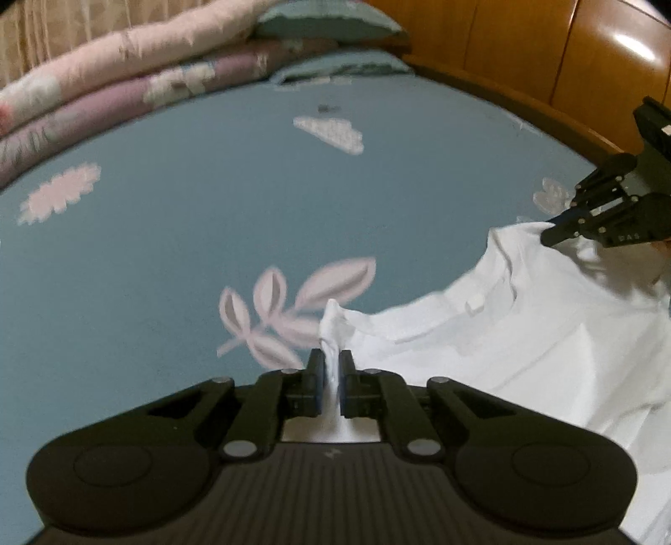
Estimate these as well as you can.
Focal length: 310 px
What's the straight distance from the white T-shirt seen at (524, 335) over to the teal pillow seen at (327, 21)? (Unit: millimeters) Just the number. 772
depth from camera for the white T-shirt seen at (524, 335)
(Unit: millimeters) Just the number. 189
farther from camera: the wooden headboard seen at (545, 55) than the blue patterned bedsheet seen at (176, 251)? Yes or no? Yes
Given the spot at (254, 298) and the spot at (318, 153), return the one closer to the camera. spot at (254, 298)
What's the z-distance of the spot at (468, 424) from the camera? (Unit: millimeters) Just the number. 65
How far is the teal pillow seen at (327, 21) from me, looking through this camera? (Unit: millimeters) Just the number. 554
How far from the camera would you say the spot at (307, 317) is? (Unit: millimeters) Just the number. 197
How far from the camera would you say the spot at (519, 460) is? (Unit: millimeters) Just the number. 51
